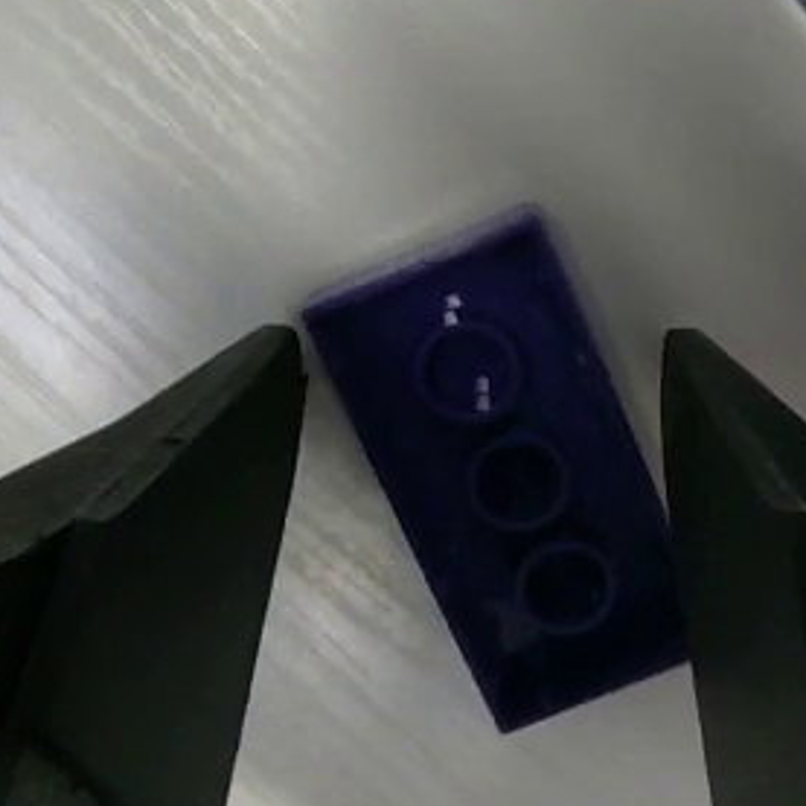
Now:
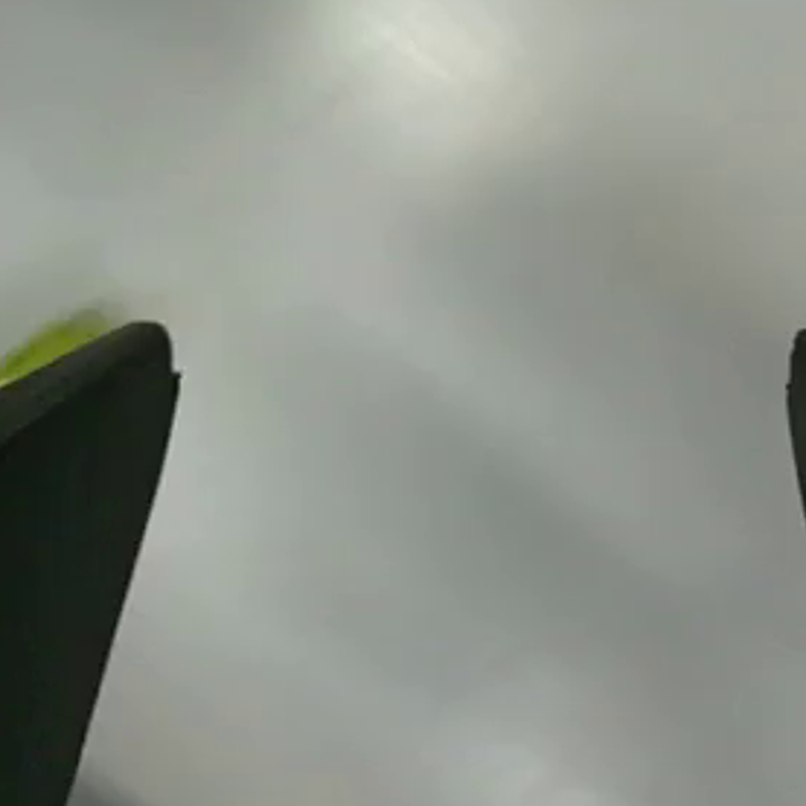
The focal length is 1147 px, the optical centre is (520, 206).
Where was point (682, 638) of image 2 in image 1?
out of view
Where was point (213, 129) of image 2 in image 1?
out of view
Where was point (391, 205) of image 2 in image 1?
out of view
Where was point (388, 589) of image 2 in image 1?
out of view
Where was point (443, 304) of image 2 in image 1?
out of view
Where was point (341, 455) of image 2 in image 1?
out of view
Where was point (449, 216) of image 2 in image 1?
out of view
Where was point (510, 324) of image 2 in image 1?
out of view
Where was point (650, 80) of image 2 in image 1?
hidden
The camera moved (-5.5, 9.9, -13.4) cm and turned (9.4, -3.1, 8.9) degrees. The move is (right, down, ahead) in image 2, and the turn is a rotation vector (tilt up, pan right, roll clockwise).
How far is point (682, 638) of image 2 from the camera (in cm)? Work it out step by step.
Same point in image 1: out of view, so can't triangulate
Depth ≈ 28.5 cm
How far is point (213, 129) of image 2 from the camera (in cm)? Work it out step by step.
Same point in image 1: out of view, so can't triangulate
Depth ≈ 28.0 cm
